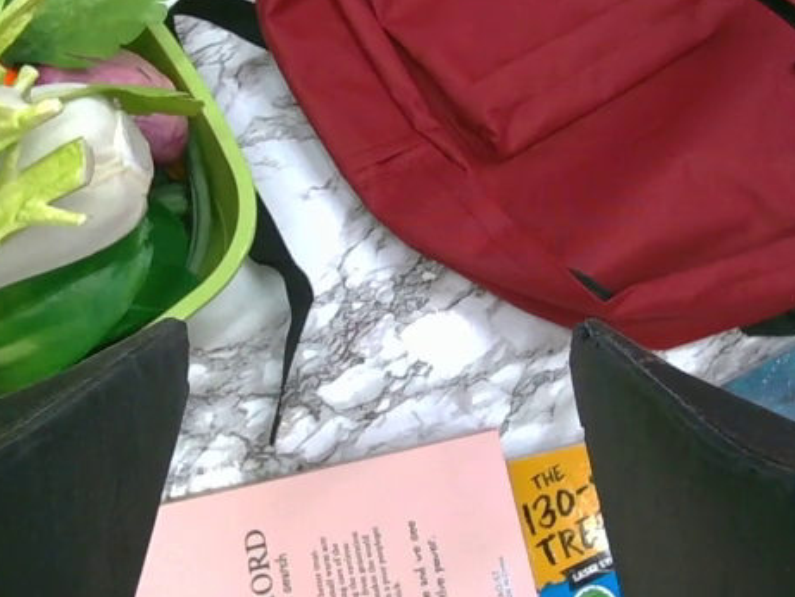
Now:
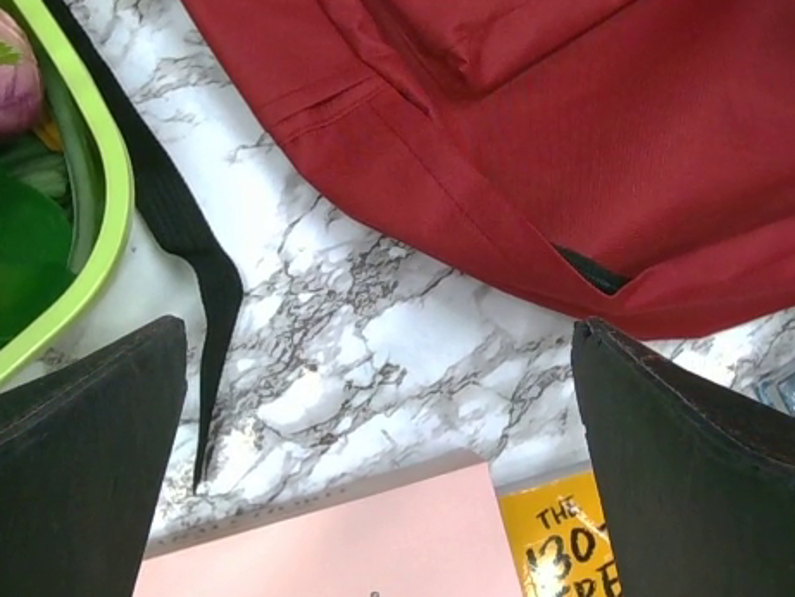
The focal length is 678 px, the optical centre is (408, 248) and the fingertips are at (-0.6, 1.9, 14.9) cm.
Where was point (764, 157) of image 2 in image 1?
[716, 212]
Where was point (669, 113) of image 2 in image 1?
[646, 176]
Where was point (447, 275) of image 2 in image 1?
[466, 295]
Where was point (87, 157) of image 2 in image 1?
[207, 186]
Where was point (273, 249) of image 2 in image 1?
[334, 267]
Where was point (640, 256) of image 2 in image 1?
[626, 277]
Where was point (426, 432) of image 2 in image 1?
[446, 414]
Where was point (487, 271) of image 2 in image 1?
[513, 285]
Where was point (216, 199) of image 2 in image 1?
[292, 226]
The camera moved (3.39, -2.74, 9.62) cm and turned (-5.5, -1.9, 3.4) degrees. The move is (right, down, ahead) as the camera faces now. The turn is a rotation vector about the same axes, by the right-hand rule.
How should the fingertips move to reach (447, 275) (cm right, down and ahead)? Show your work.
In image 1: (466, 295)
Lens distortion: small
Without the rotation = (466, 295) rotated by (5.5, 1.9, -3.4) degrees = (489, 226)
Shift in y = 226 - 275 = -49 px
Pixels from centre = 226 - 248 = -22 px
Depth = (focal length × move down - pixels from centre × move ahead) / shift = (678 × (-2.74) - (-22) × 9.62) / (-49) = (-1857.72 - (-211.64)) / (-49) = -1646.08 / (-49) = 33.6 cm
Right of the camera = (x - centre x) × depth / focal length = (447 - 408) × 33.6 / 678 = 1.9 cm
Down from the camera = (y - centre y) × depth / focal length = (275 - 248) × 33.6 / 678 = 1.3 cm
Offset = (right, down, depth) - fingertips = (1.9, 1.3, 33.6) - (-0.6, 1.9, 14.9) = (2.5, -0.6, 18.7) cm
Between the fingers? no
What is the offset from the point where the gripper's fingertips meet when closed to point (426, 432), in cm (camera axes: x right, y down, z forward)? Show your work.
In image 1: (446, 414)
Lens distortion: small
Without the rotation = (446, 414) rotated by (5.5, 1.9, -3.4) degrees = (475, 344)
Shift in y = 344 - 432 = -88 px
Pixels from centre = 344 - 248 = 96 px
Depth = (focal length × move down - pixels from centre × move ahead) / shift = (678 × (-2.74) - 96 × 9.62) / (-88) = (-1857.72 - 923.52) / (-88) = -2781.24 / (-88) = 31.6 cm
Right of the camera = (x - centre x) × depth / focal length = (426 - 408) × 31.6 / 678 = 0.8 cm
Down from the camera = (y - centre y) × depth / focal length = (432 - 248) × 31.6 / 678 = 8.6 cm
Offset = (right, down, depth) - fingertips = (0.8, 8.6, 31.6) - (-0.6, 1.9, 14.9) = (1.4, 6.7, 16.7) cm
Between the fingers? no
